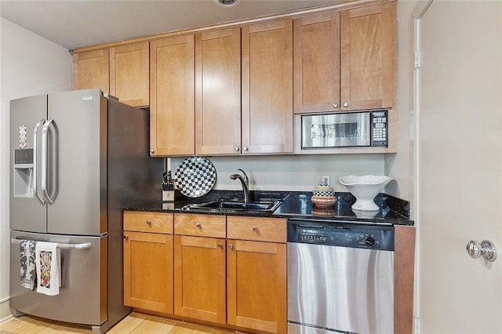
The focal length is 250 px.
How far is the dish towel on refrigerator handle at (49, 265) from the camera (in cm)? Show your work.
Endpoints: (47, 242), (47, 295)
Physical size ≈ 38.4 cm
Size in pixels = 295 - 242 = 53 px
Distance from the camera = focal length × physical size / size in pixels = 250 × 38.4 / 53 = 181.1 cm
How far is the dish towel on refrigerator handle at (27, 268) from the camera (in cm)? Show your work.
Endpoints: (27, 240), (28, 289)
Physical size ≈ 36.7 cm
Size in pixels = √((28 - 27)² + (289 - 240)²) = 49 px
Distance from the camera = focal length × physical size / size in pixels = 250 × 36.7 / 49 = 187.2 cm
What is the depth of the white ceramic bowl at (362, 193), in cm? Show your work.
Endpoints: (338, 179), (392, 178)
Physical size ≈ 37.5 cm
Size in pixels = √((392 - 338)² + (179 - 178)²) = 54 px
Distance from the camera = focal length × physical size / size in pixels = 250 × 37.5 / 54 = 173.6 cm
